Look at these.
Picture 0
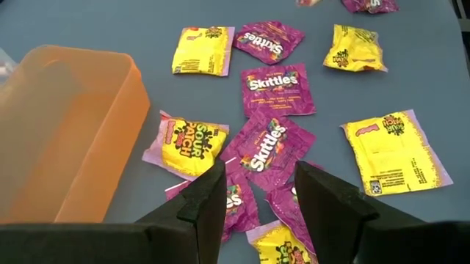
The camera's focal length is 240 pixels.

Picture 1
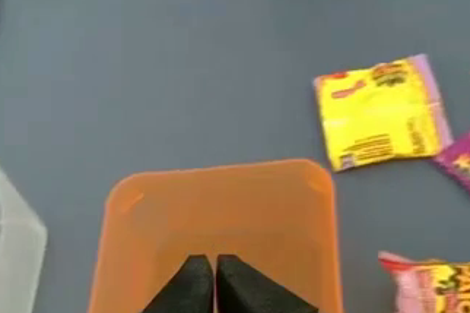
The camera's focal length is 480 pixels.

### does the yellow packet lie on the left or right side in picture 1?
right

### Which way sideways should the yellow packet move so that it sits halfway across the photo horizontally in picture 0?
left

